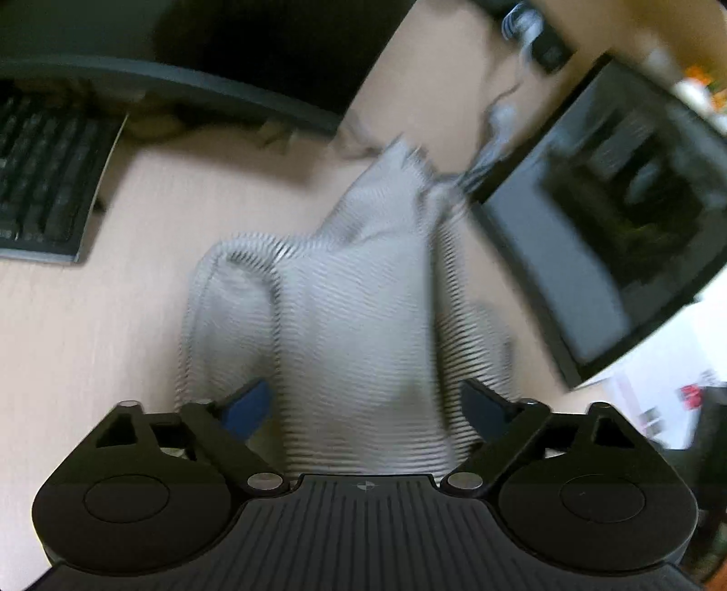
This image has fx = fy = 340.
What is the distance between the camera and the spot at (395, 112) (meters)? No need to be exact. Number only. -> 0.48
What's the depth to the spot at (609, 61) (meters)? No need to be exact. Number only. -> 0.32
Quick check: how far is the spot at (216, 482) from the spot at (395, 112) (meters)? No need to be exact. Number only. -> 0.53
